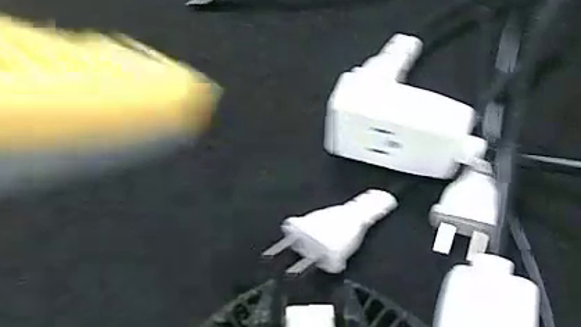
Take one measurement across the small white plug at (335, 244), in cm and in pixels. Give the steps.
Actual size ~ 2.3 cm
Opposite edges: (323, 209), (344, 267)
Size in the image = sqrt((344 - 323)**2 + (267 - 209)**2) = 62 px
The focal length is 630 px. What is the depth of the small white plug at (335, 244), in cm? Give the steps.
Depth = focal length * actual size / size in the image = 630 * 2.3 / 62 = 23.4 cm
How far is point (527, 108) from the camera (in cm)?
26.9
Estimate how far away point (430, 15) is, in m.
0.288
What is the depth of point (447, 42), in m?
0.282
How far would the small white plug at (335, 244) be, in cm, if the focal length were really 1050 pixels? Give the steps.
Depth = focal length * actual size / size in the image = 1050 * 2.3 / 62 = 39.0 cm
